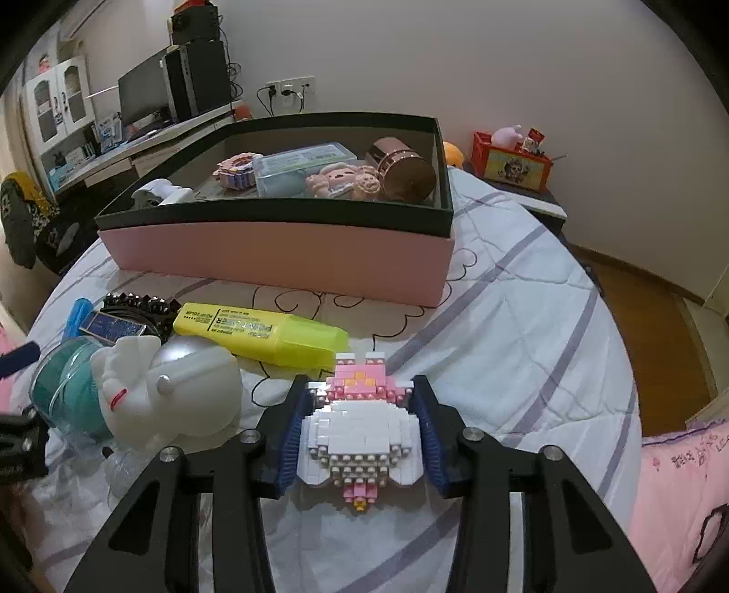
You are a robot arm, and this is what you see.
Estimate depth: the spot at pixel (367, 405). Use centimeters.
9.4
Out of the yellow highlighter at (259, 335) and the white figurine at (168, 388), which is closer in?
white figurine
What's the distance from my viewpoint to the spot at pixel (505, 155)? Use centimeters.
86.2
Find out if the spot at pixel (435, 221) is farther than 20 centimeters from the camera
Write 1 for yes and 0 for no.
0
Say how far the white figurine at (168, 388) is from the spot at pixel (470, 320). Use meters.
0.140
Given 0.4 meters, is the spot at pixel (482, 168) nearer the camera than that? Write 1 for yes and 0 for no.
0
